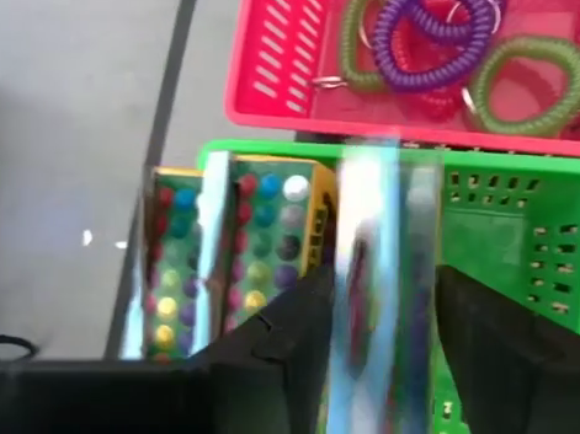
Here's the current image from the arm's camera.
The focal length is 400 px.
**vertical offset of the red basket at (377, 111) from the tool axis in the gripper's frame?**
3.7 cm up

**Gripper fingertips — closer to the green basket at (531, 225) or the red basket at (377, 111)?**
The green basket

